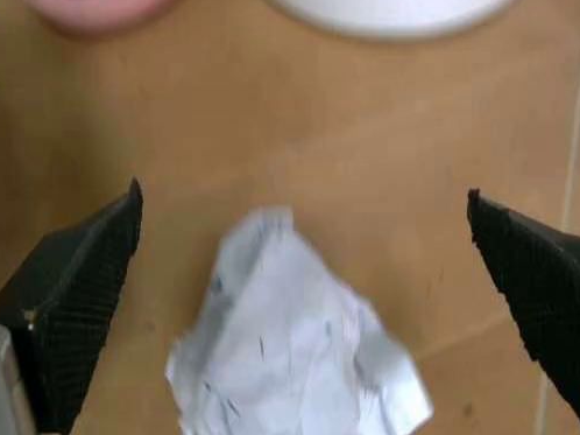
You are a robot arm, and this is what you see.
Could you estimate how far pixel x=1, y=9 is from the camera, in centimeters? Somewhere near 46.9 centimeters.
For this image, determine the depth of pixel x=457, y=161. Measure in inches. 13.8 inches or so.
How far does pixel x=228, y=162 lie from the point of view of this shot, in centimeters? Its depth is about 35.9 centimeters.
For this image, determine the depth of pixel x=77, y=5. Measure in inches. The depth is 16.1 inches.
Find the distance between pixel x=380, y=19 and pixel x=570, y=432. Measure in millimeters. Just about 269 millimeters.
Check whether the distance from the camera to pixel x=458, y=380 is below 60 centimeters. Yes
